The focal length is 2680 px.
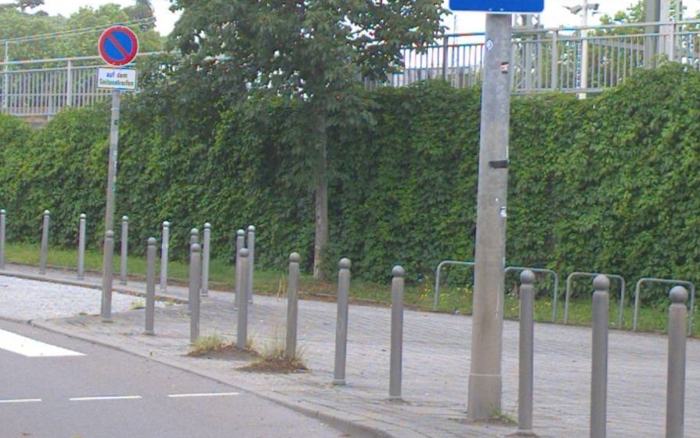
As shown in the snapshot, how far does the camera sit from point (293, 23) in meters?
42.9

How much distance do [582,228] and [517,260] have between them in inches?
56.5

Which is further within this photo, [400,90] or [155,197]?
[155,197]

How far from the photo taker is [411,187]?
150 feet

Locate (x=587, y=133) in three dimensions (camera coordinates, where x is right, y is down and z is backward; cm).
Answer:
(386, -138, -4368)

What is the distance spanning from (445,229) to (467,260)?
27.1 inches

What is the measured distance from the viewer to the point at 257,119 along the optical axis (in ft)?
159

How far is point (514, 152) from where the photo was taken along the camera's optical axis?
4451 cm

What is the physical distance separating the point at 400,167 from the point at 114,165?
689cm

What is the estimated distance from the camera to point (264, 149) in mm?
48396

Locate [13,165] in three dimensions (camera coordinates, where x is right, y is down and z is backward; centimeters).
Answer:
(-661, -104, -5269)

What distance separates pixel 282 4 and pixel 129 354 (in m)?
22.3

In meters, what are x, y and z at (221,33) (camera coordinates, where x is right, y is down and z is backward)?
(-2.19, -3.16, -45.91)

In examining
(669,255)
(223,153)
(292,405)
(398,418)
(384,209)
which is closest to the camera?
(398,418)

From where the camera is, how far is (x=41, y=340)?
24646 millimetres

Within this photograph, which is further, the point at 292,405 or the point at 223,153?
the point at 223,153

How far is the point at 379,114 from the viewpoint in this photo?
142 feet

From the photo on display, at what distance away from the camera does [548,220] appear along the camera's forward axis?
44.1 metres

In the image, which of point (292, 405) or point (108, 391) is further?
point (108, 391)

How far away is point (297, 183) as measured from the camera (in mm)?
48112

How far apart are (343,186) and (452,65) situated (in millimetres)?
3293

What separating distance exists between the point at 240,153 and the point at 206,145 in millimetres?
901

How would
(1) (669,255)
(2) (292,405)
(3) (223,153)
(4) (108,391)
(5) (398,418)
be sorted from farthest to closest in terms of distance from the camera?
(3) (223,153) → (1) (669,255) → (4) (108,391) → (2) (292,405) → (5) (398,418)
